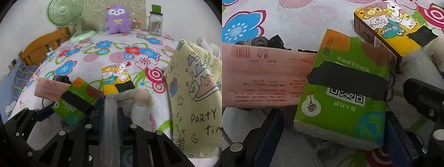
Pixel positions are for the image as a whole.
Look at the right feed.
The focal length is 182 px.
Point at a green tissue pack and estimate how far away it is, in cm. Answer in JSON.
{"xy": [343, 95], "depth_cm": 10.4}
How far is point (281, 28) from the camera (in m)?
0.198
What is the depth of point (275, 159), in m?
0.109
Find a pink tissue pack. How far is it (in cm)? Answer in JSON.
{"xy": [252, 75], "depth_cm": 10.4}
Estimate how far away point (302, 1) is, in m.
0.233
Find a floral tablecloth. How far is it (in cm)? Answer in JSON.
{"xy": [270, 6], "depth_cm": 23.3}
